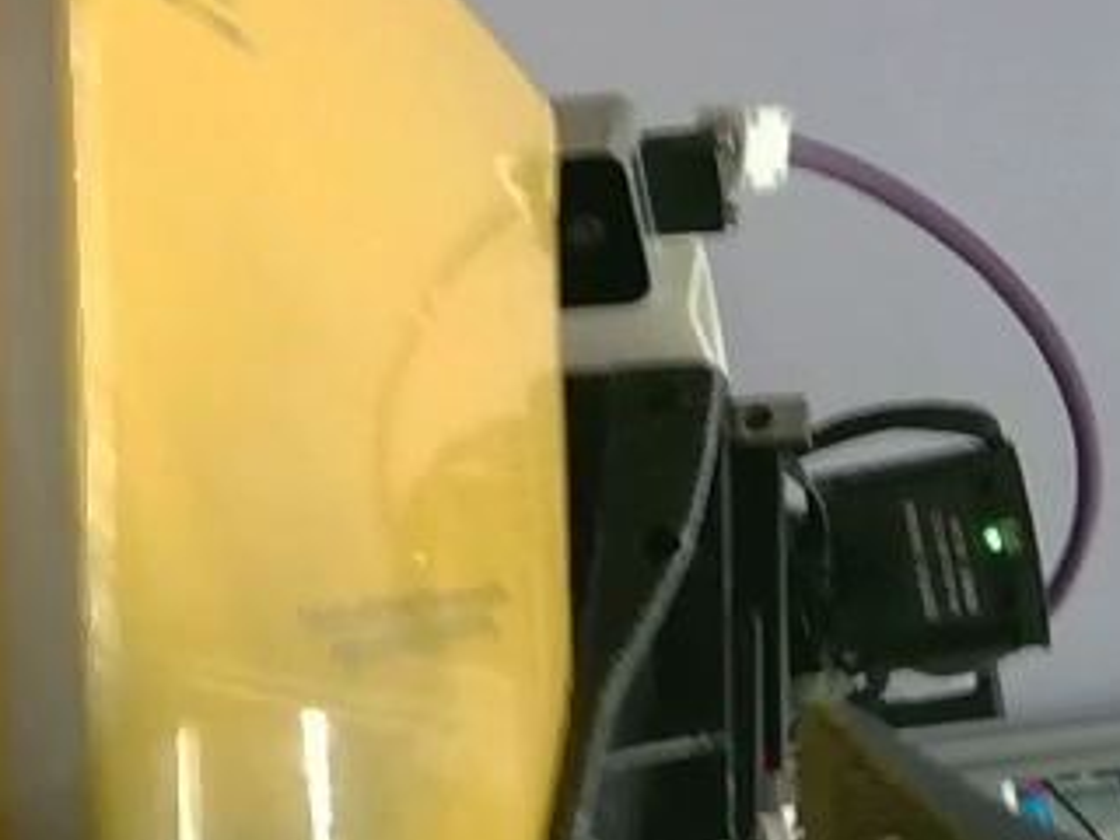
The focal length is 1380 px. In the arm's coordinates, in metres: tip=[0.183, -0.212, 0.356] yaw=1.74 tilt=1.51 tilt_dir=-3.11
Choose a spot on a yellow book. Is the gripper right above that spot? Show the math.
Yellow book: pixel (253, 383)
Going straight down, the gripper lands at: (381, 718)
Offset right in the picture ~ -0.041 m
Offset up in the picture ~ 0.015 m
Picture right, in the arm's axes = (cos(yaw), sin(yaw)) = (cos(1.74), sin(1.74)) = (-0.168, 0.986)
Picture up, in the arm's axes = (-sin(yaw), cos(yaw)) = (-0.986, -0.168)
Move = offset right * picture right + offset up * picture up = -0.041 * (-0.168, 0.986) + 0.015 * (-0.986, -0.168) = (-0.008, -0.043) m
Goal = tip + move = (0.183, -0.212) + (-0.008, -0.043) = (0.175, -0.255) m
Distance to move = sqrt((-0.008)**2 + (-0.043)**2) = 0.044 m
Lined up (within 0.02 m)? 0.044 >= 0.02, so no
